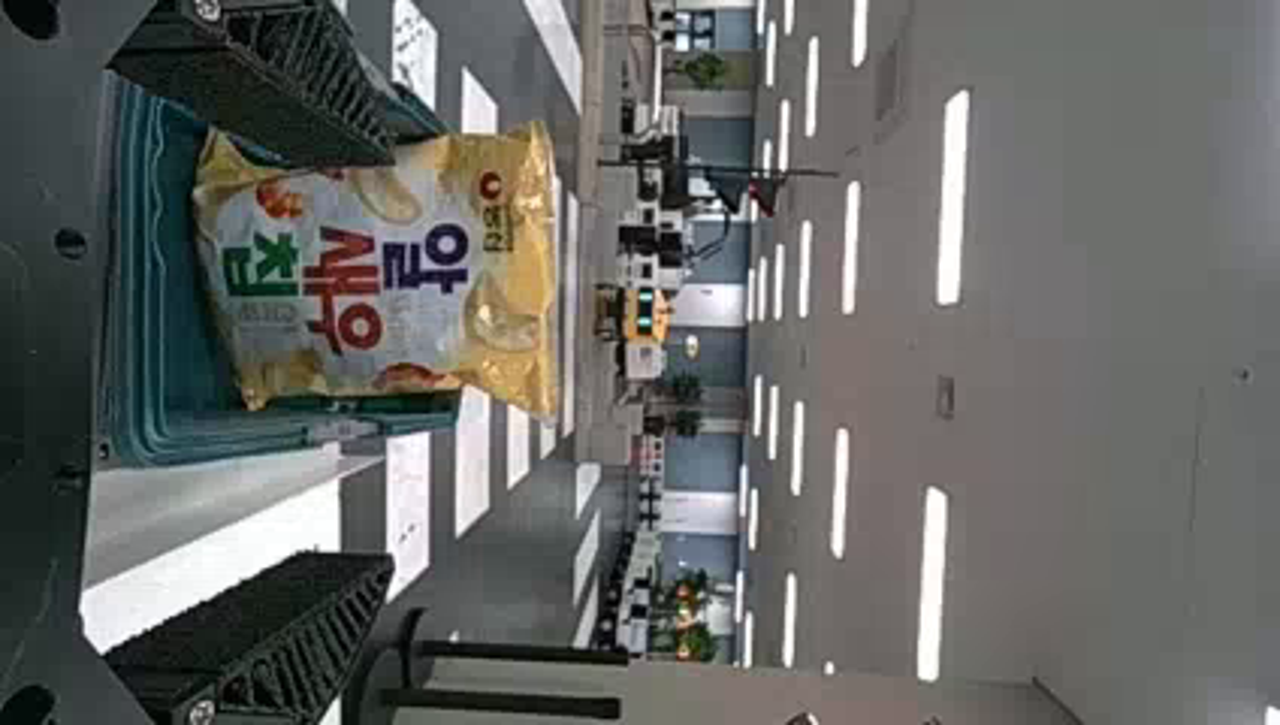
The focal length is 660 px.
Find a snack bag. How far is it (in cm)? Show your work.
Pixel: (378, 267)
Edges: (209, 281), (553, 271)
Size in the image = sqrt((553 - 209)**2 + (281 - 271)**2) = 344 px
Actual size ~ 21.5 cm
Depth = focal length * actual size / size in the image = 660 * 21.5 / 344 = 41.2 cm
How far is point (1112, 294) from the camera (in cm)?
248.6
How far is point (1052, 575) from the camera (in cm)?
281.3
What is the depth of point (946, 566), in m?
3.905
